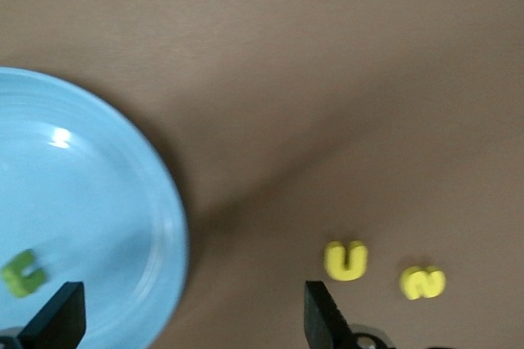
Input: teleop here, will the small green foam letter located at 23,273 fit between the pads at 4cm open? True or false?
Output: true
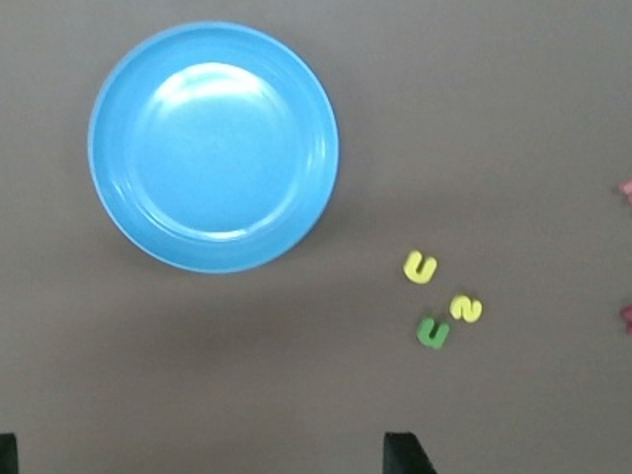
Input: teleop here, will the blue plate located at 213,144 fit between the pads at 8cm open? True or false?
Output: false
